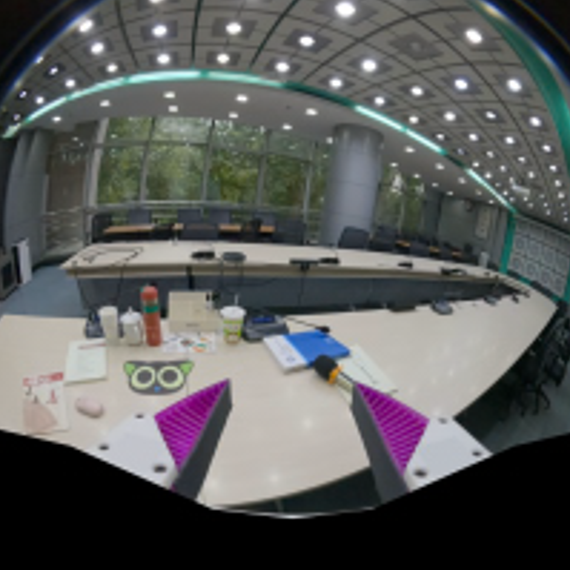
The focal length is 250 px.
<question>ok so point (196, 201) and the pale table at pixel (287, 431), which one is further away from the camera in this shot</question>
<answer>That would be point (196, 201).</answer>
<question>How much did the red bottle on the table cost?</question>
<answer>Can't tell from the photo.</answer>
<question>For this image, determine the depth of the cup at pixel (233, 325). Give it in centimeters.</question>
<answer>I'd estimate 90.1 centimeters.</answer>
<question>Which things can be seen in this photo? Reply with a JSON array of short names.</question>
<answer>["tables", "chairs", "windows", "round column", "ceiling lights", "cups", "red bottle", "eye mask", "blue folder", "papers", "brush-like object with a black end", "gripper jaws"]</answer>
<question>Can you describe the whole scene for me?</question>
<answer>This is a wide fisheye view of a large meeting room with long pale tables, dark chairs and many ceiling lights. Trees show through the windows at the back, next to a thick round column. Various small items sit on the nearest table, and two gripper jaws with purple inner faces reach in from the bottom.</answer>
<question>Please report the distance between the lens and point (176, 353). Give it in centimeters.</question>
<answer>Its depth is about 82.6 centimeters.</answer>
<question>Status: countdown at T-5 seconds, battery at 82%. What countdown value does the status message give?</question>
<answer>The countdown is at T-5 seconds.</answer>
